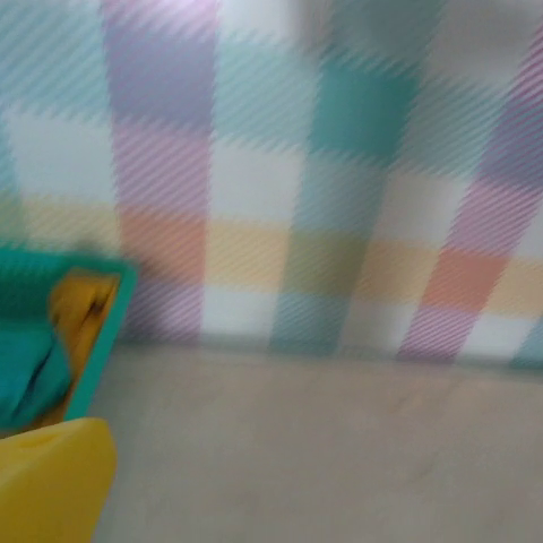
In the gripper's forward direction, the gap from the tips to the teal cloth at (x=22, y=370) measures 205 mm.
The side offset from the fingertips to the teal cloth at (x=22, y=370) works out to 237 mm to the left.
